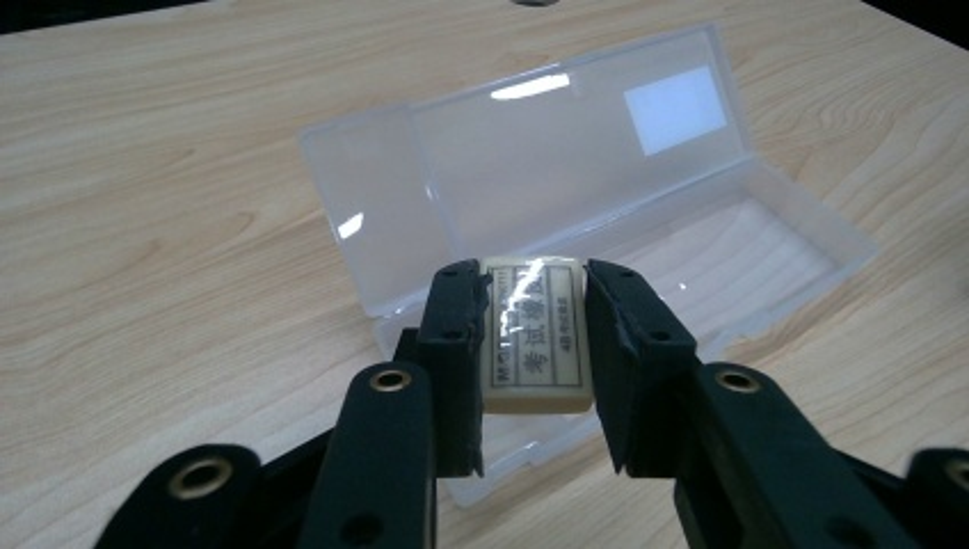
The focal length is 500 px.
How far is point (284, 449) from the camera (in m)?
0.175
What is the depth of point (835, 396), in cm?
19.6
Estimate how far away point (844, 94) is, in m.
0.329
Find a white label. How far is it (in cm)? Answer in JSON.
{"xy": [679, 108], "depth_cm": 24.3}
